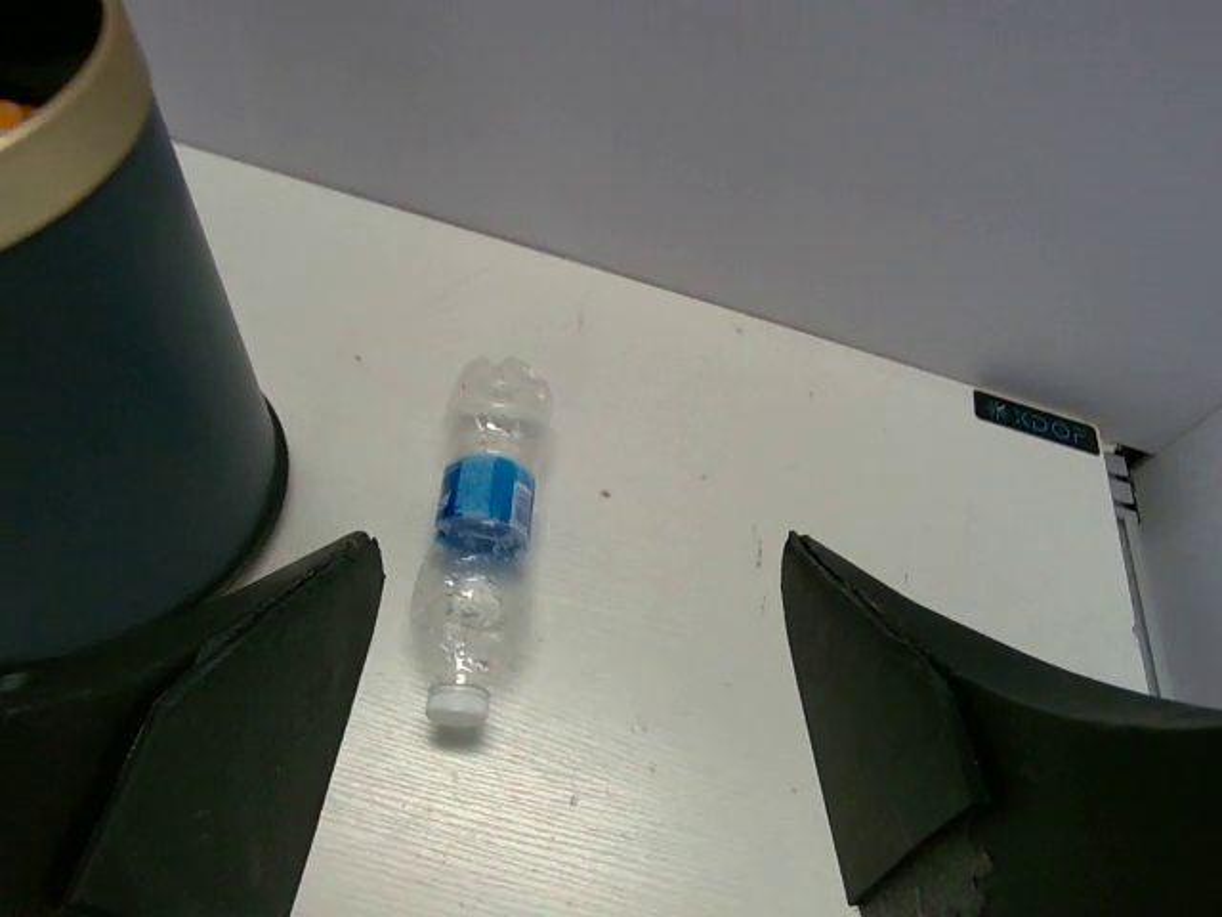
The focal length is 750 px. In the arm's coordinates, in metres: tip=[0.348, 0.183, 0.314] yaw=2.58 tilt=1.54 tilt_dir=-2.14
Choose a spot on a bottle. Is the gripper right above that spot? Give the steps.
Bottle: pixel (472, 591)
Where the gripper would land: (514, 846)
Offset right in the picture ≈ -0.034 m
Offset up in the picture ≈ 0.117 m
Picture right, in the arm's axes = (cos(yaw), sin(yaw)) = (cos(2.58), sin(2.58)) = (-0.846, 0.533)
Picture up, in the arm's axes = (-sin(yaw), cos(yaw)) = (-0.533, -0.846)
Move = offset right × picture right + offset up × picture up = -0.034 × (-0.846, 0.533) + 0.117 × (-0.533, -0.846) = (-0.034, -0.117) m
Goal = tip + move = (0.348, 0.183) + (-0.034, -0.117) = (0.314, 0.066) m
Length of the move = √((-0.034)² + (-0.117)²) = 0.122 m
Lined up (within 0.02 m)? 0.122 ≥ 0.02, so no
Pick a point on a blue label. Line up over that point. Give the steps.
Blue label: pixel (485, 488)
Where the gripper would land: (514, 846)
Offset right in the picture ≈ -0.034 m
Offset up in the picture ≈ 0.174 m
Picture right, in the arm's axes = (cos(yaw), sin(yaw)) = (cos(2.58), sin(2.58)) = (-0.846, 0.533)
Picture up, in the arm's axes = (-sin(yaw), cos(yaw)) = (-0.533, -0.846)
Move = offset right × picture right + offset up × picture up = -0.034 × (-0.846, 0.533) + 0.174 × (-0.533, -0.846) = (-0.064, -0.165) m
Goal = tip + move = (0.348, 0.183) + (-0.064, -0.165) = (0.284, 0.018) m
Length of the move = √((-0.064)² + (-0.165)²) = 0.177 m
Lined up before the move (within 0.02 m)? 0.177 ≥ 0.02, so no
